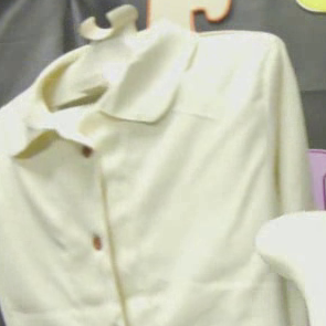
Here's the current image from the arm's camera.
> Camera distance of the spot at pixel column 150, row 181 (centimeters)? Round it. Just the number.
36
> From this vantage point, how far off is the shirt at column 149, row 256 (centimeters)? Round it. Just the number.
35
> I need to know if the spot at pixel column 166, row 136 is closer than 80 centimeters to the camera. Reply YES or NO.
YES
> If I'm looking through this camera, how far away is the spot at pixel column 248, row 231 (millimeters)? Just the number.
310
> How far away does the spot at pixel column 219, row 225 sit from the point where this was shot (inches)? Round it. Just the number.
13
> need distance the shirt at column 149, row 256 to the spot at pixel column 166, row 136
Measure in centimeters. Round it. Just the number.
13
